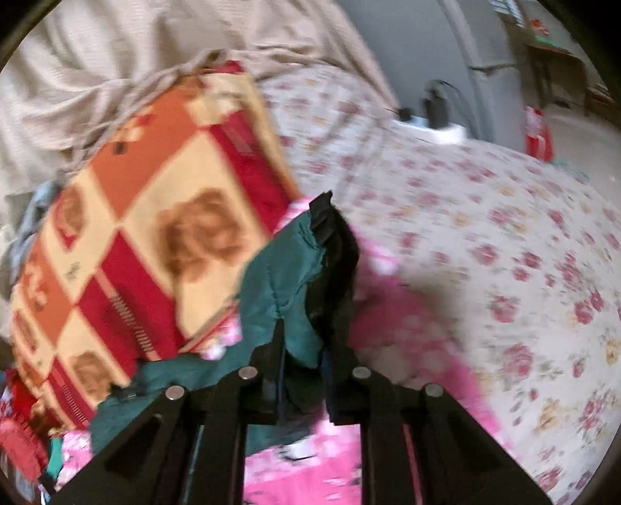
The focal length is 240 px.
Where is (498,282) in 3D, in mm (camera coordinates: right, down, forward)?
(183, 16, 163)

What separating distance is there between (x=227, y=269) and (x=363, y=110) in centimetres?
40.3

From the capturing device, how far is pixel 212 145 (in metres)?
0.341

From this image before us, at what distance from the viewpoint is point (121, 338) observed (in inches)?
15.04

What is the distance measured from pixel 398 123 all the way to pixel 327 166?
10.23 inches

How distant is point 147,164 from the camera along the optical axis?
342 millimetres

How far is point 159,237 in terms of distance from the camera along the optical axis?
1.239 feet

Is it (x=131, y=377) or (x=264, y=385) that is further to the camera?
(x=131, y=377)

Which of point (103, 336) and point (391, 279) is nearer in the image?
point (391, 279)

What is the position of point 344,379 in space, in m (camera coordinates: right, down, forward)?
(0.015, 0.040, 0.075)

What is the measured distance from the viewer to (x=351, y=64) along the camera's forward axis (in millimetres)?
485

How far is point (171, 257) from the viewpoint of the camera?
0.390m

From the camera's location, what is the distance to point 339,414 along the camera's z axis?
0.207ft

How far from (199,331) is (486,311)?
422 mm

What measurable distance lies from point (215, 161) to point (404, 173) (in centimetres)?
31.1

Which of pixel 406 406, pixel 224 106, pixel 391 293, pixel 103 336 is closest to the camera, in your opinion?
pixel 406 406

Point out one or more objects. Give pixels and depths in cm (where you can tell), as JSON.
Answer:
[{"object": "floral bedspread", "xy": [505, 233]}, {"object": "charger", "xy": [435, 117], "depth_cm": 33.9}, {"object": "black cuff", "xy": [334, 249]}]

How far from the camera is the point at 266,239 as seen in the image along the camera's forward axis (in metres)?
0.366
